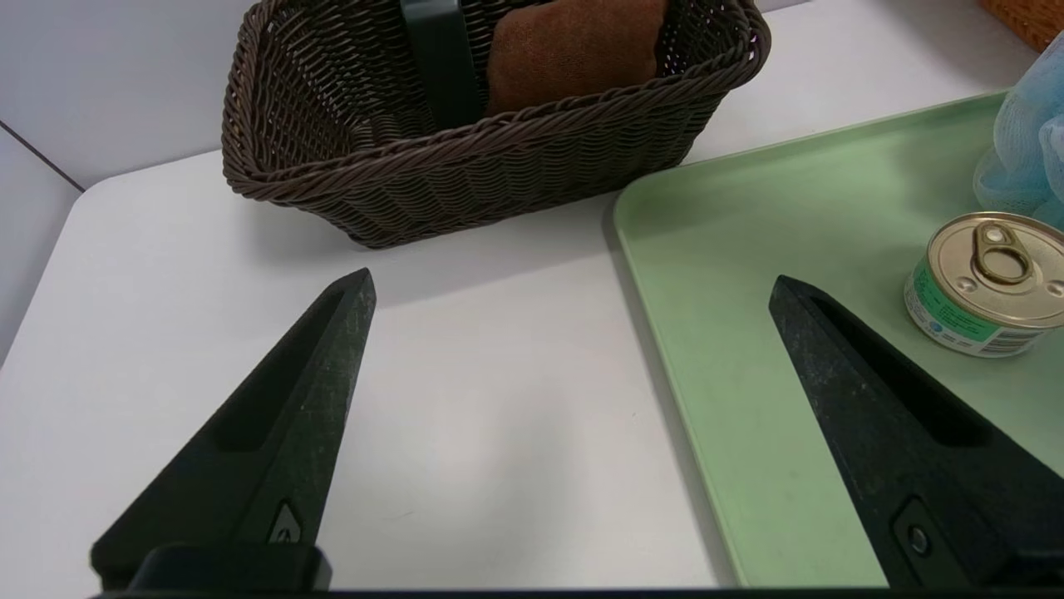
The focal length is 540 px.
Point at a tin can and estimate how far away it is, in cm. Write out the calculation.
Position in the image: (986, 283)
Endpoints: (984, 212), (984, 356)
Size in pixels = 356 − 212 = 144 px
True size ≈ 7.2 cm
Distance from the camera = focal length × true size ÷ size in pixels = 540 × 7.2 ÷ 144 = 27.0 cm
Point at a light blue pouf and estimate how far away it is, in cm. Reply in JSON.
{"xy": [1027, 157], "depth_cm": 26.8}
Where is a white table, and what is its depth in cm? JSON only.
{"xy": [465, 417], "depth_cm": 29.2}
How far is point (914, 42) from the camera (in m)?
0.402
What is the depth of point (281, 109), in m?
0.345
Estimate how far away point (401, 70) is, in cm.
41.3
